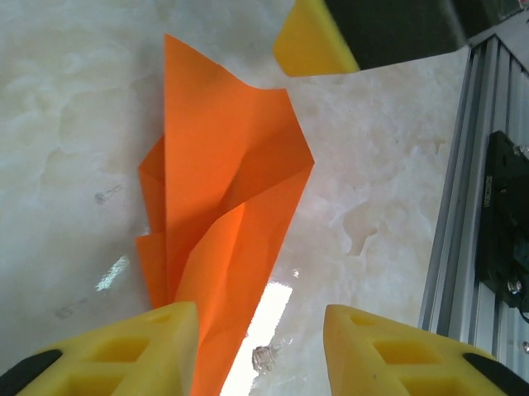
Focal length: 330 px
Straight-line range from the fingertips to the orange sheet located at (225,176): 107 millimetres.
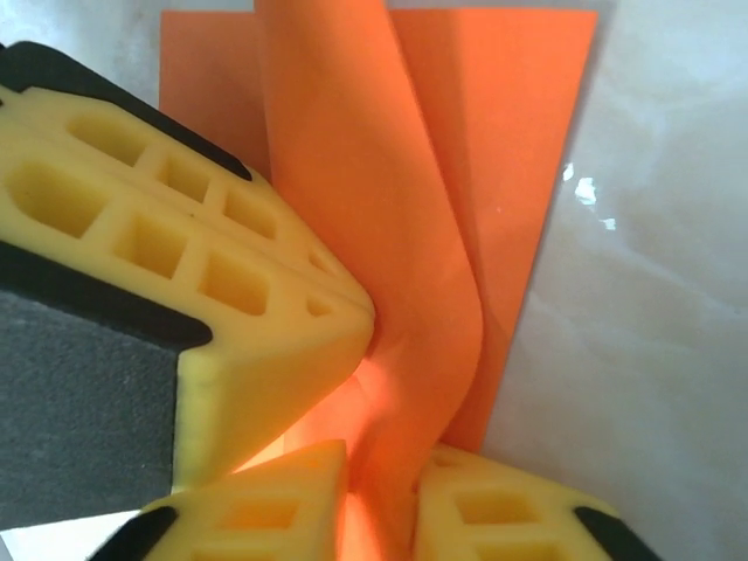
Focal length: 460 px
Straight-line range from the fingertips to the orange paper located at (416,154): 60 millimetres.
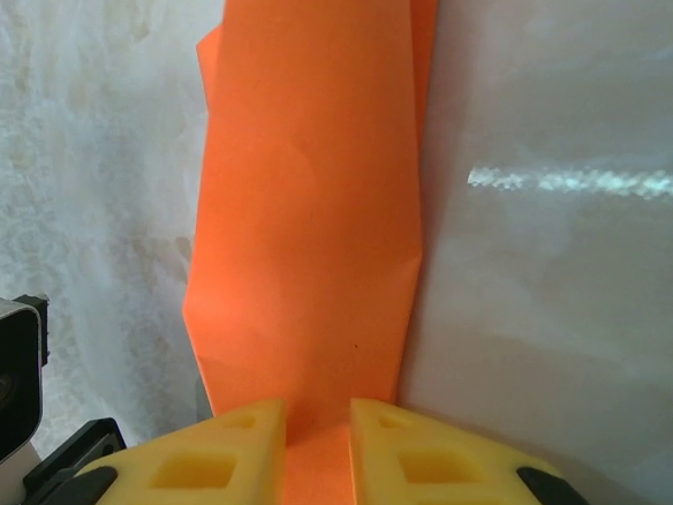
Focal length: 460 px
Straight-line range from the fingertips to the orange paper located at (299,300): 25 millimetres.
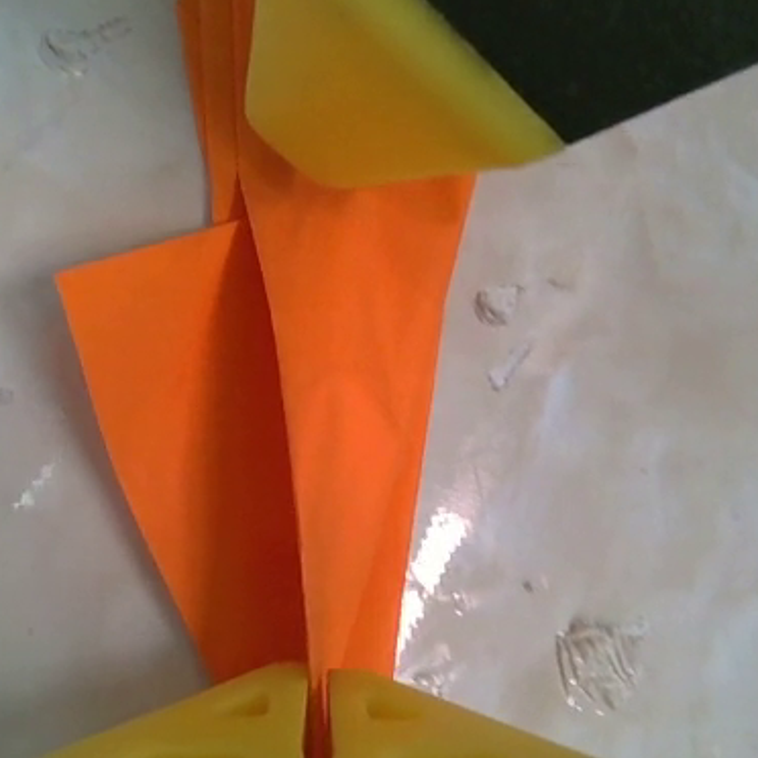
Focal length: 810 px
Straight-line range from the fingertips to the orange sheet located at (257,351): 45 millimetres.
